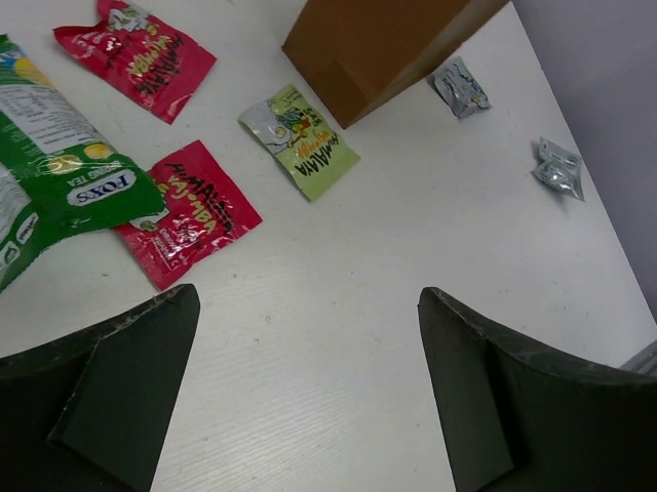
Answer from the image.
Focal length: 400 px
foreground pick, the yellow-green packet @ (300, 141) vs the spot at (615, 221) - the yellow-green packet @ (300, 141)
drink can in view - no
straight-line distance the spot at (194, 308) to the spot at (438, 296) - 8.7 cm
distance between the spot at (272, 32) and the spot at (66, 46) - 20.4 cm
